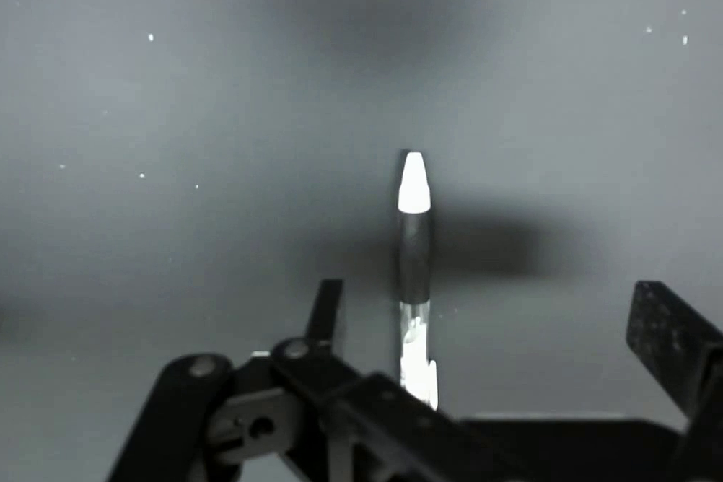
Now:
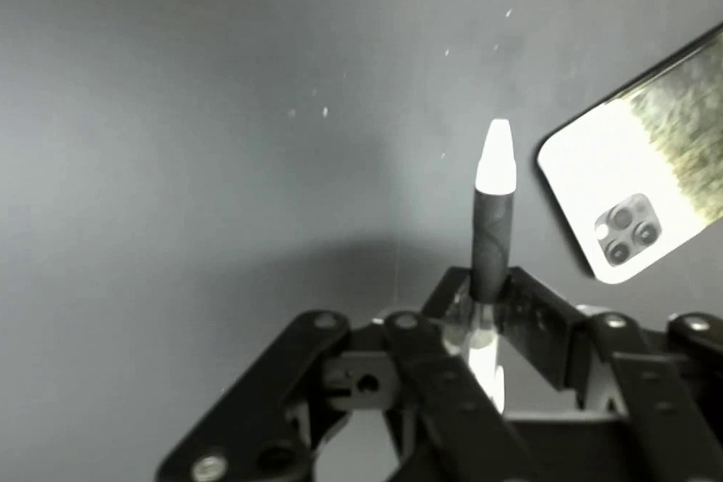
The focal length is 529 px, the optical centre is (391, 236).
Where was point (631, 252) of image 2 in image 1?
out of view
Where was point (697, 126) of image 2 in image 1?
out of view
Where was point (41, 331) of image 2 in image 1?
[281, 198]
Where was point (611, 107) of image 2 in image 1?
out of view
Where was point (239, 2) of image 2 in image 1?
out of view
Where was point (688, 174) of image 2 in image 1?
out of view
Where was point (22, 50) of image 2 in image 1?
out of view
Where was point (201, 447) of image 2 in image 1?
on the gripper
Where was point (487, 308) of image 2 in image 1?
on the gripper
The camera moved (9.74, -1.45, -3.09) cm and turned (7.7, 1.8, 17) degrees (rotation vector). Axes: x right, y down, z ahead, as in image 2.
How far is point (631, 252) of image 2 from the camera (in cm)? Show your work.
Same point in image 1: out of view, so can't triangulate
Estimated depth ≈ 24.2 cm
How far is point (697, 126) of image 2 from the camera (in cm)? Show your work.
Same point in image 1: out of view, so can't triangulate
Estimated depth ≈ 23.6 cm
